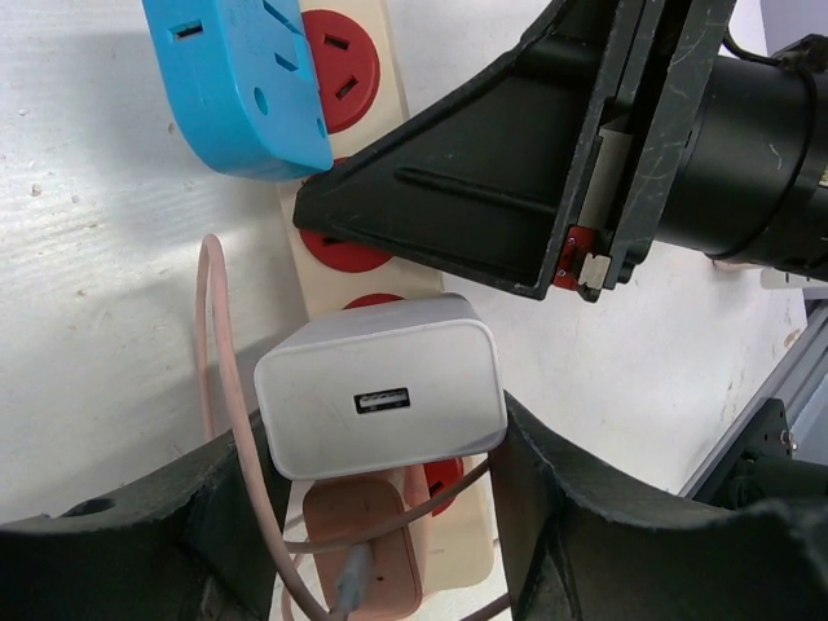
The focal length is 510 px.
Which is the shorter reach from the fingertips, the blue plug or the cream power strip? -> The cream power strip
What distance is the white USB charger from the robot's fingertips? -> 4.0 centimeters
